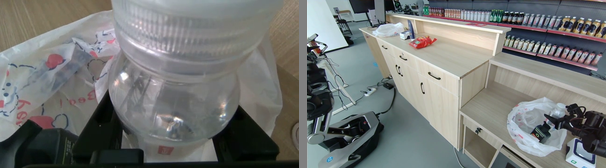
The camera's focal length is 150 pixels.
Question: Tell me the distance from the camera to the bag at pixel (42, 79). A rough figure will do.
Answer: Approx. 22 cm.

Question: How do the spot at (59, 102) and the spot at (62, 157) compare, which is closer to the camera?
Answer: The spot at (62, 157).

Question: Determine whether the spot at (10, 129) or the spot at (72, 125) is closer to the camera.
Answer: The spot at (10, 129).

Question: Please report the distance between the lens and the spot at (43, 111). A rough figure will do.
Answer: Approx. 22 cm.

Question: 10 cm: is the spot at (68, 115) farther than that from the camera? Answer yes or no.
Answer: Yes.

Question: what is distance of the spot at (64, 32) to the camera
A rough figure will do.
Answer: Approx. 20 cm.

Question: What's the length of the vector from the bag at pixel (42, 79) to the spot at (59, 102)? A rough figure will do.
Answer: Approx. 4 cm.

